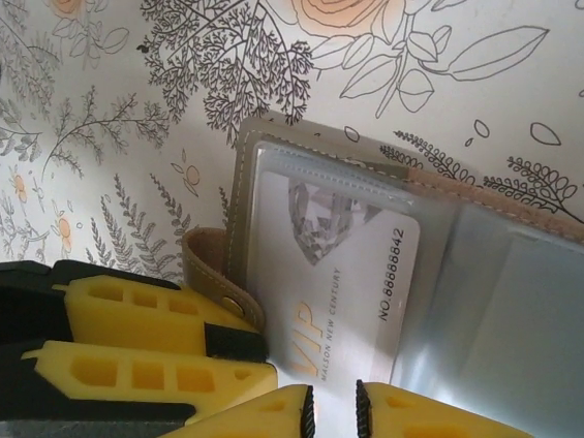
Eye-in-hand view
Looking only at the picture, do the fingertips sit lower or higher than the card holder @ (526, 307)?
lower
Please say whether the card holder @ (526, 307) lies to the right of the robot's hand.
yes
